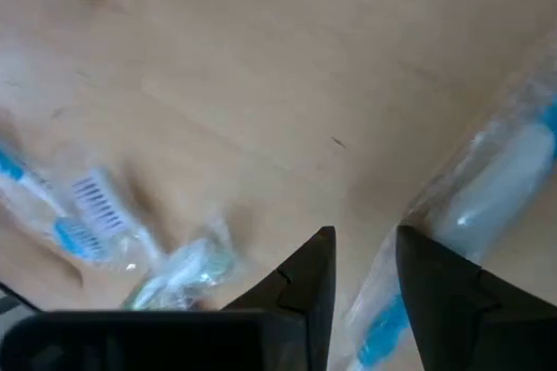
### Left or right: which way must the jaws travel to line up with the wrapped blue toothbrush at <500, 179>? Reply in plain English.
The lateral correction needed for the wrapped blue toothbrush at <500, 179> is to the right.

